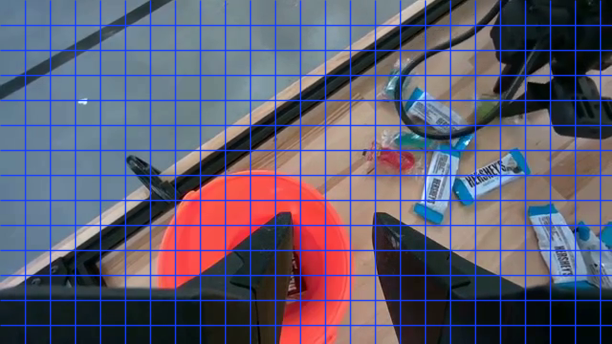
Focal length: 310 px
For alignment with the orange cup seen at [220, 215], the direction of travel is left.
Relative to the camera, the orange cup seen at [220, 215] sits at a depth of 26.8cm.
